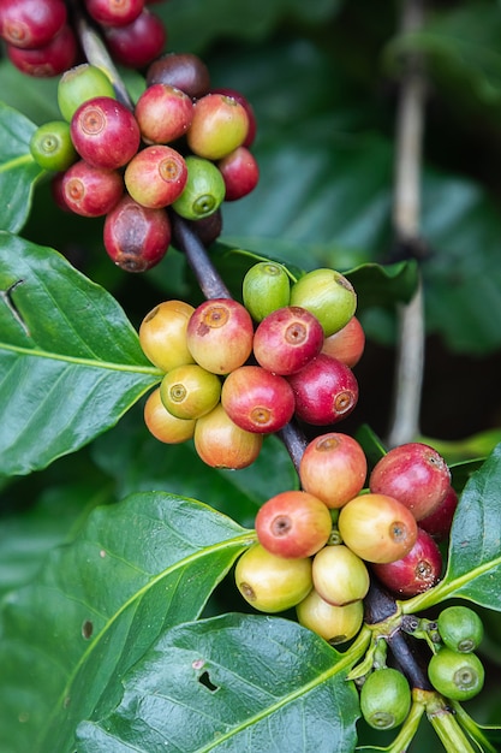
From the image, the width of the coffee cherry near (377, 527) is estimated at 0.015 m.
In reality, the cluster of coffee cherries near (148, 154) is 0.045 m wide.
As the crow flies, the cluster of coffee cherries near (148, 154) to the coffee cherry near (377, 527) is 0.090 m.
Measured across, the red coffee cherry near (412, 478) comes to 0.015 m.
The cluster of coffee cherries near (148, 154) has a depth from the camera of 0.270 m.
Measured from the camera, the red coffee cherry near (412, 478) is 0.252 m away.
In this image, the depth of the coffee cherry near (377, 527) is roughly 0.241 m.
